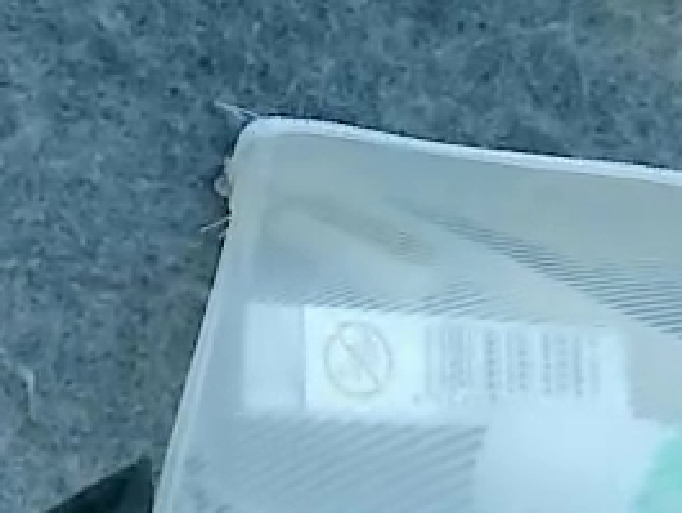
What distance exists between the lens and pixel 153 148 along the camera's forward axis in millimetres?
260

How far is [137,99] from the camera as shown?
260 mm

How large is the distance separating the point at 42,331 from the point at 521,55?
0.408 ft

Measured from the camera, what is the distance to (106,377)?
260 mm

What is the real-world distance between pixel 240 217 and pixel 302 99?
0.099ft

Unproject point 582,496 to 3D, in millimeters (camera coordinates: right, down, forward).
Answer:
(47, 47, 233)

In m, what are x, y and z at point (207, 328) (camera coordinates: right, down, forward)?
(-0.029, 0.016, 0.256)

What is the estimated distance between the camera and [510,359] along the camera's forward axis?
9.67 inches

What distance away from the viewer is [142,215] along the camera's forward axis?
26.0 centimetres

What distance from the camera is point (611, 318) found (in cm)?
25.9

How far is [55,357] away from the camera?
258 millimetres

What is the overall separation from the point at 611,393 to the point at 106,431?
0.110 meters

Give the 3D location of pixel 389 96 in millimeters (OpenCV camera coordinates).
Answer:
(11, -36, 268)

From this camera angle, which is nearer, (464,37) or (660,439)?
(660,439)

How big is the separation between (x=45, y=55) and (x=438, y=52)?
0.088m

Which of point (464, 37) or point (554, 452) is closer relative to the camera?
point (554, 452)

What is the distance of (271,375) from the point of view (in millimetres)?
243

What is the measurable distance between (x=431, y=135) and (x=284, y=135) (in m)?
0.033

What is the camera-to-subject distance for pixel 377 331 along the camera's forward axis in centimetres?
24.3

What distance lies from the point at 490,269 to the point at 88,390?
0.093m

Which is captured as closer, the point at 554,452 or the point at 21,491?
the point at 554,452
